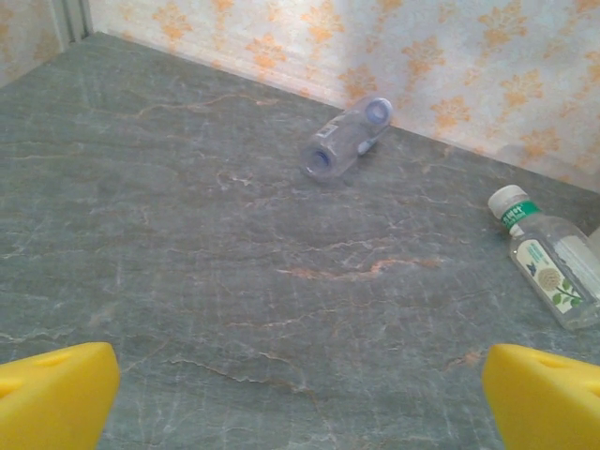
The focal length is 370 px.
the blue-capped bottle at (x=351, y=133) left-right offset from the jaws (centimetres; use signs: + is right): +5.6
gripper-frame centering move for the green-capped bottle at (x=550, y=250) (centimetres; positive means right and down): (+25.2, +11.1)
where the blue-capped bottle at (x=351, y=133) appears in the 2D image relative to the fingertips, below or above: above
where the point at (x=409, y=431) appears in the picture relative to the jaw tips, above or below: below
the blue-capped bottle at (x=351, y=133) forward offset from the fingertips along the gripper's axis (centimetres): 35.0
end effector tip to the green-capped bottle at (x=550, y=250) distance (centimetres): 37.6
